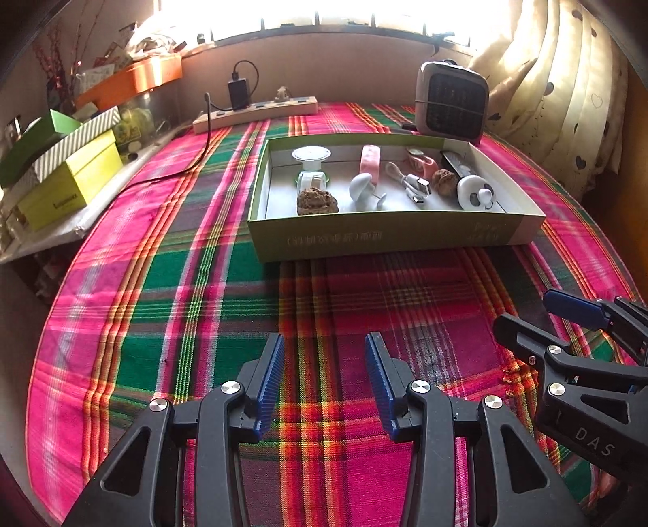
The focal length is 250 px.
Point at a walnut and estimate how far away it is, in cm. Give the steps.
Position in the image: (314, 200)
Opposite edges: (297, 201), (335, 199)
Size in pixels = sqrt((335 - 297)**2 + (201 - 199)**2) = 38 px
Physical size ~ 2.6 cm
Depth = focal length * physical size / size in pixels = 250 * 2.6 / 38 = 17.1 cm
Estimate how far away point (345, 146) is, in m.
0.24
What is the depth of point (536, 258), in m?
0.16
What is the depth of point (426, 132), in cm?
31.5
